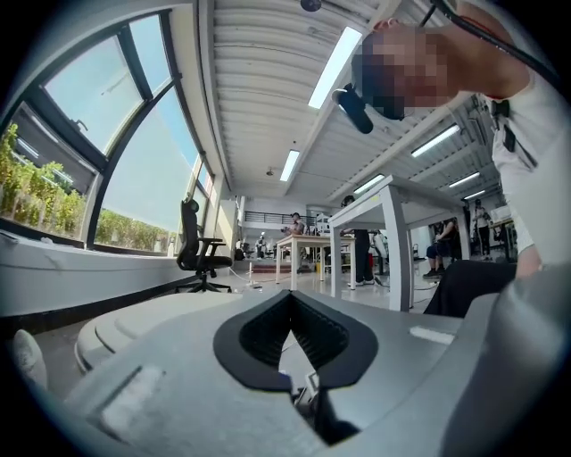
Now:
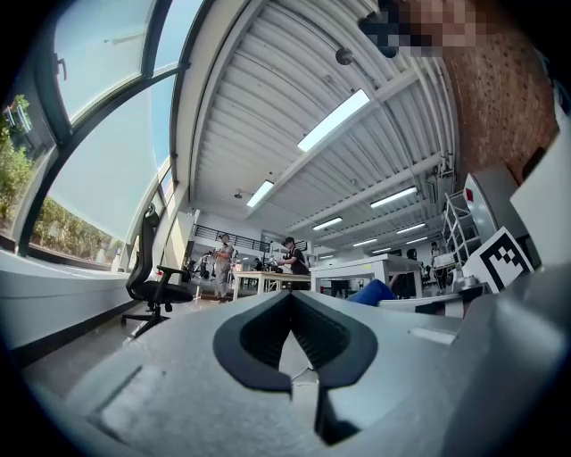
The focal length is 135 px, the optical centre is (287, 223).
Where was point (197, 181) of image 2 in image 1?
[231, 170]
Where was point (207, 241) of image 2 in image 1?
[257, 224]
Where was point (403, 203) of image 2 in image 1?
[450, 149]
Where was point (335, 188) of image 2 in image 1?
[368, 142]
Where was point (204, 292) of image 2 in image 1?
[257, 266]
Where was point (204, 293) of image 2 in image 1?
[257, 267]
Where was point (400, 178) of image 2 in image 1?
[437, 116]
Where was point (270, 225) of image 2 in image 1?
[312, 197]
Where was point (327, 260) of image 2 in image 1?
hidden
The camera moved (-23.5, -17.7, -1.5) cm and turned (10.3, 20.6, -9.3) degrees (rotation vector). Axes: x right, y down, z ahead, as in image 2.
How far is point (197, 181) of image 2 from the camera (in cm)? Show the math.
Same point in image 1: (231, 170)
Lens distortion: too large to triangulate
Estimated depth ~ 315.9 cm
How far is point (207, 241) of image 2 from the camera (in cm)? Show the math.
Same point in image 1: (257, 224)
Lens distortion: too large to triangulate
Estimated depth ~ 431.8 cm
